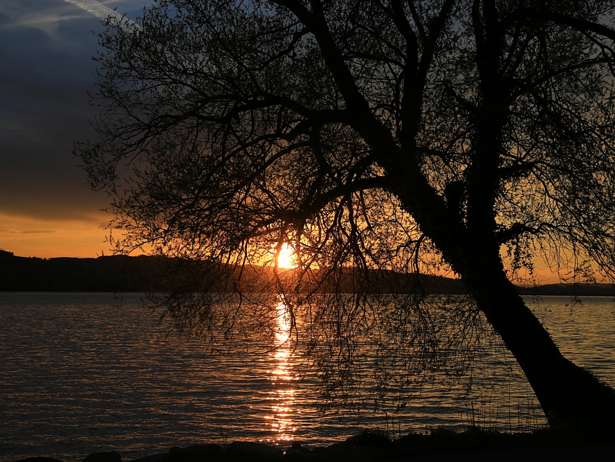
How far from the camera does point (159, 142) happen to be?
13235 mm

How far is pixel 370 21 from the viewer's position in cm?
1295

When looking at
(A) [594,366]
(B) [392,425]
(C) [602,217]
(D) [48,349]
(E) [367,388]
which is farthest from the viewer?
(D) [48,349]

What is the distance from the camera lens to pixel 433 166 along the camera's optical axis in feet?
39.1

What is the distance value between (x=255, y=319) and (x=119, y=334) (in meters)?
63.4

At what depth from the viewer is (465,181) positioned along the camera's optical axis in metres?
10.9

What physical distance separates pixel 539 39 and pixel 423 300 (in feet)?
20.2

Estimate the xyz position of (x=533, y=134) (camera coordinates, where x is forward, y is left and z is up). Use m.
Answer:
(11.42, -4.63, 1.98)

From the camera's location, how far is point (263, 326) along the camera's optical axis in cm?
1224

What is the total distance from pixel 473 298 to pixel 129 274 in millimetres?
7272

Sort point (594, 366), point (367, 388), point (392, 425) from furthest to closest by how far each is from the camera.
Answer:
point (594, 366)
point (367, 388)
point (392, 425)

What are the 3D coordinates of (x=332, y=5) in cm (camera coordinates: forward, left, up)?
(1315, -58, 526)

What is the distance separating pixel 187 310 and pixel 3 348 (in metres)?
47.4

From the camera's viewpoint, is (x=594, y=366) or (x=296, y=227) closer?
(x=296, y=227)

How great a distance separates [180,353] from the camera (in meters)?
49.9

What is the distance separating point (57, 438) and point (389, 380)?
1512cm

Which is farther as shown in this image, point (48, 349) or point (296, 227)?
point (48, 349)

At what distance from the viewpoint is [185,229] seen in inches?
482

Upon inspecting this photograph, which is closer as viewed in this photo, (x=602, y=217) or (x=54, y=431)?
(x=602, y=217)

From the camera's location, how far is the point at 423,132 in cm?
1159

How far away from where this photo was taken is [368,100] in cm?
1283

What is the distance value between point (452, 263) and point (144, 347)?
4849cm

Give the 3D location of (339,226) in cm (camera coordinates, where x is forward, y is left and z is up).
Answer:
(1218, -69, 10)
